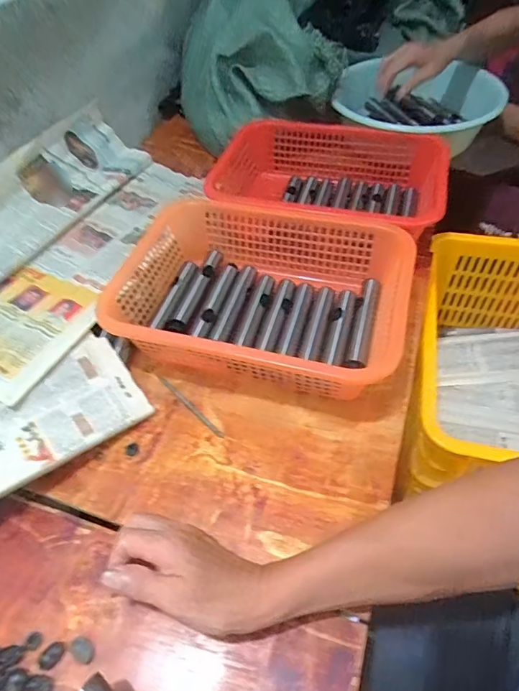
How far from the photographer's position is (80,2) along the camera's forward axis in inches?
27.39

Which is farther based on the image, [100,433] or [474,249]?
[474,249]

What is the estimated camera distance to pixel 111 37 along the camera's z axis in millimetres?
780

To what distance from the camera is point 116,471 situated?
47.5 cm

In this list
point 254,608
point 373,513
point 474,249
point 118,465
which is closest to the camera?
point 254,608

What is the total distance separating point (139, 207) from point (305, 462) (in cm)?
51.2

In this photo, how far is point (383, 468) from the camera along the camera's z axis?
0.459 m

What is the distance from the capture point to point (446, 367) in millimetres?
851

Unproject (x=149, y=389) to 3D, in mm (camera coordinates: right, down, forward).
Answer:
(-133, 53, 538)

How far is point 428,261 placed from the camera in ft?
2.114

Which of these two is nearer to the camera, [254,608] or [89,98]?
[254,608]

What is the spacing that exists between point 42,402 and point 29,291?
0.168m

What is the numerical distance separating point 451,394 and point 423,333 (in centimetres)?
29.8

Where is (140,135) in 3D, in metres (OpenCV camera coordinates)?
(-0.238, -0.421, 0.891)

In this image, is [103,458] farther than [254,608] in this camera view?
Yes

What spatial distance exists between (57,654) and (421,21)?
1.293 m

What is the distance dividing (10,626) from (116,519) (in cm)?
11.7

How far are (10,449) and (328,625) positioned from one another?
0.344 metres

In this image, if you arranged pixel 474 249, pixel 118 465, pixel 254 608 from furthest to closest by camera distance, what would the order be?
pixel 474 249
pixel 118 465
pixel 254 608

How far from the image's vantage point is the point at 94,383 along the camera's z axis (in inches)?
20.15

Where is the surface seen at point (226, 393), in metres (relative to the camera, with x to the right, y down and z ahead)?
(-0.038, 0.057, 0.524)

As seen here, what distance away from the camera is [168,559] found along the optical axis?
0.348m

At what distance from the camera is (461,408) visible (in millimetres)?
800
